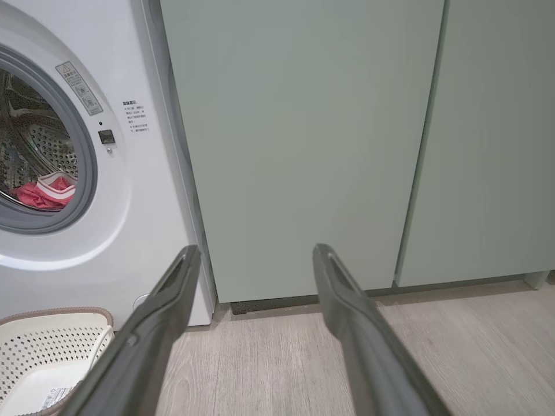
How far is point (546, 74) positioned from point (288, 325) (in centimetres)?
72.8

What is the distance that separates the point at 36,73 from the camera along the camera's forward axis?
433mm

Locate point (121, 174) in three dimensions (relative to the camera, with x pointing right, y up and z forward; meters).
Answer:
(-0.294, 0.063, 0.517)

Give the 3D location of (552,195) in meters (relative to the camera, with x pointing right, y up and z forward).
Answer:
(0.596, 0.028, 0.635)

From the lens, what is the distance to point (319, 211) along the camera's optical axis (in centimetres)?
59.2

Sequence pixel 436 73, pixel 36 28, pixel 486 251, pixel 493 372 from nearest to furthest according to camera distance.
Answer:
1. pixel 36 28
2. pixel 436 73
3. pixel 493 372
4. pixel 486 251

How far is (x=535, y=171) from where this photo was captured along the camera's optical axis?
1.989 feet

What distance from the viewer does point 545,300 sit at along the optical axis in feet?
2.50

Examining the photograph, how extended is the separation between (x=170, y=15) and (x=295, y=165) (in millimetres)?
305

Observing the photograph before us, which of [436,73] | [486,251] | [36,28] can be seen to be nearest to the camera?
[36,28]

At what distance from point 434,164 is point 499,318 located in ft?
1.52

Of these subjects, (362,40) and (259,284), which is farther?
(259,284)

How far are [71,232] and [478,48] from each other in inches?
32.55

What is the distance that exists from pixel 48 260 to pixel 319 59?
2.239ft

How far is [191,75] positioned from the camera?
1.507 feet

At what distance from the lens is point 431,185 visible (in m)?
0.60

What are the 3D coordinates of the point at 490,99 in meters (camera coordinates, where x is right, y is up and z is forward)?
(0.377, 0.193, 0.533)

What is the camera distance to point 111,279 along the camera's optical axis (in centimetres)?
59.7

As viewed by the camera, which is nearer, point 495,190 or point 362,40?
point 362,40

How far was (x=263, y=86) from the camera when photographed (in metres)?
0.48

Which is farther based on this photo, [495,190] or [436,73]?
[495,190]

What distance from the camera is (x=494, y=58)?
50.4 centimetres

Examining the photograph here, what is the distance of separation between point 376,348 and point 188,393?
64.6cm
